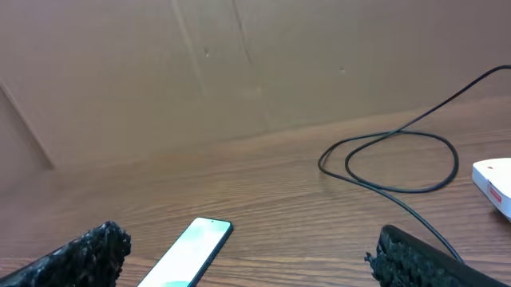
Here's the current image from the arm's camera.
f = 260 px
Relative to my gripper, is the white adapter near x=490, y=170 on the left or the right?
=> right
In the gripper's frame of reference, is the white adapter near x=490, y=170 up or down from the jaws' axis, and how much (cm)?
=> down 8.6
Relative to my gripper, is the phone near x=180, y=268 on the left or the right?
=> left
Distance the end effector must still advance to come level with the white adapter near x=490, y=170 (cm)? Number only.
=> 19.4
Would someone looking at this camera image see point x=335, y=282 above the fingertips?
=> no
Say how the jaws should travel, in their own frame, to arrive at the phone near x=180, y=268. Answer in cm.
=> left 9.6, then down 21.7, then forward 16.4
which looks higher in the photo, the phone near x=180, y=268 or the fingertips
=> the fingertips
